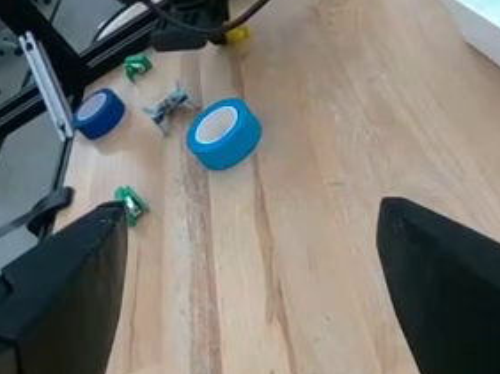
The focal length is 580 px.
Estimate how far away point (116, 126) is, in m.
0.657
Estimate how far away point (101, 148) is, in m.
0.642
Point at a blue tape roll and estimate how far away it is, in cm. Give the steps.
Location: (222, 137)
Endpoints: (199, 157), (249, 112)
Apparent size = √((249 − 199)² + (157 − 112)²) = 67 px
Real size ≈ 5.6 cm
Depth = focal length × real size ÷ apparent size = 580 × 5.6 ÷ 67 = 48.5 cm
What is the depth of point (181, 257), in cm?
44.0
